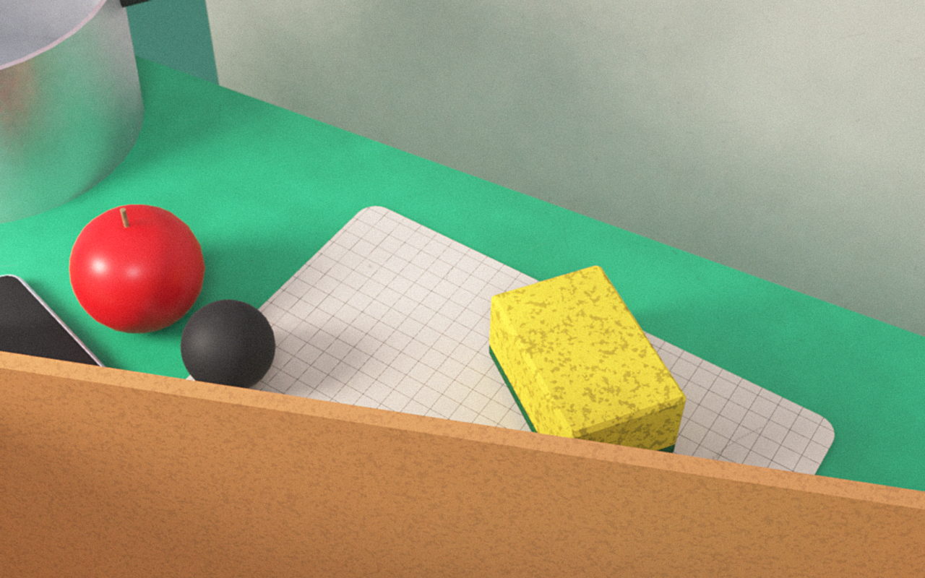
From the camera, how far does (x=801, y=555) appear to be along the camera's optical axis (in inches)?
14.66

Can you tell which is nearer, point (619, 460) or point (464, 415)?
point (619, 460)

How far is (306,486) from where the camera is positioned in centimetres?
39.3

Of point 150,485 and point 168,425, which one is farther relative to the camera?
point 150,485

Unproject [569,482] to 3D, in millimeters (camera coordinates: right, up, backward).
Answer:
(31, -56, -366)

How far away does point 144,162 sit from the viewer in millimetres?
691

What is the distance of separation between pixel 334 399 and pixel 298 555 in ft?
0.52

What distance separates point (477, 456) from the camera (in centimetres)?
36.5

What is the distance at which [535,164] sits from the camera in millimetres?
1067

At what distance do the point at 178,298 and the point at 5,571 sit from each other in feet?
0.51

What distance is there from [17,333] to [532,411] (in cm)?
24.7

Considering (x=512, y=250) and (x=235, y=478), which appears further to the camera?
(x=512, y=250)

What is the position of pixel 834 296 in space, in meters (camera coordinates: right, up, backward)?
(0.299, -0.006, -1.008)

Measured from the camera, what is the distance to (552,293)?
572 mm

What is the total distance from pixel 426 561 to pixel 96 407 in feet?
0.39

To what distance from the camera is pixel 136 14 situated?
236.8 cm

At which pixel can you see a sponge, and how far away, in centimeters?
[584, 363], 54.4 centimeters

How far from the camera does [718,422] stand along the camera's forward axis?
0.57 m
